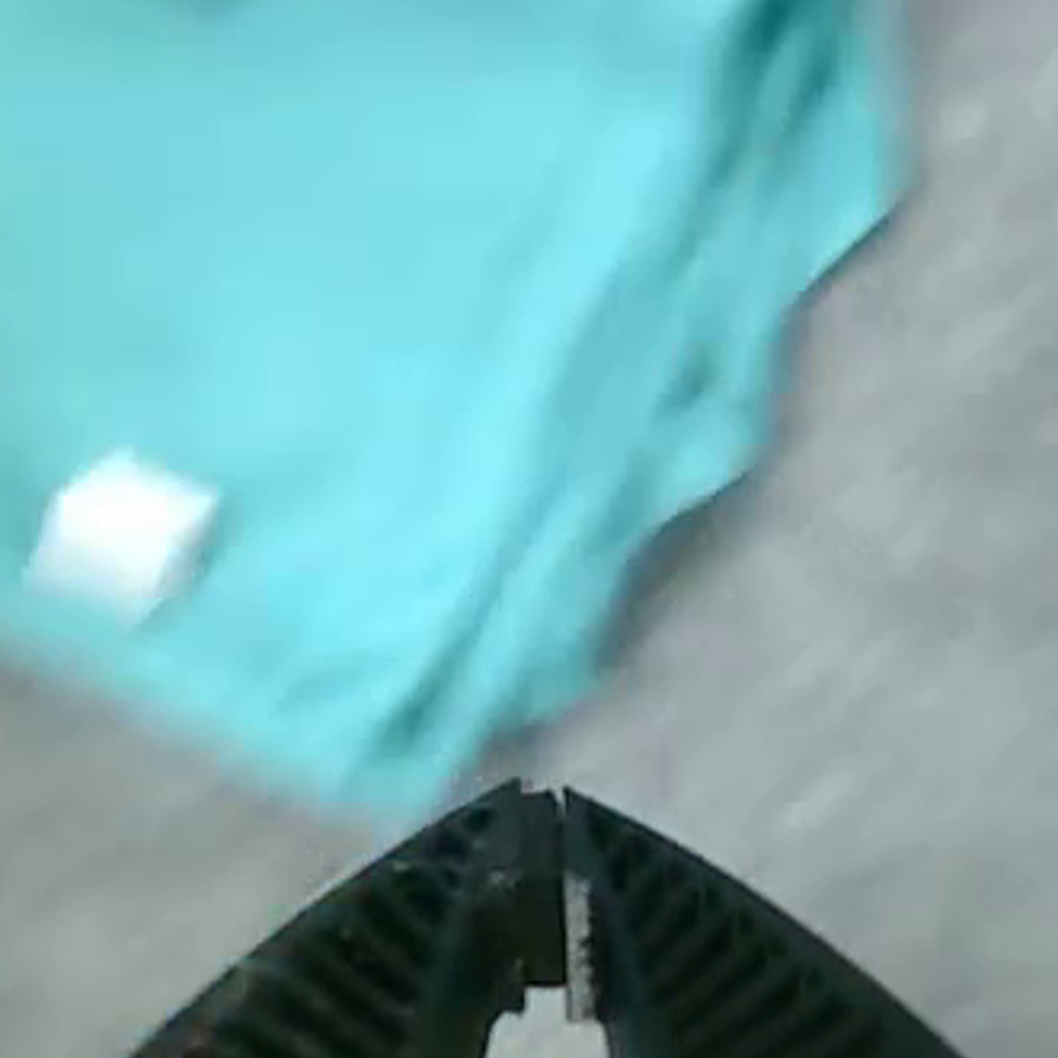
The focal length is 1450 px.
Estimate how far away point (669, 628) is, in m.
0.228
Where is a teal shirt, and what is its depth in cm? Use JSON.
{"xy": [231, 231], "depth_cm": 20.6}
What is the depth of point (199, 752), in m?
0.226
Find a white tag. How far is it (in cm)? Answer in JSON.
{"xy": [123, 532], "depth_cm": 21.6}
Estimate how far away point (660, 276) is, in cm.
21.2
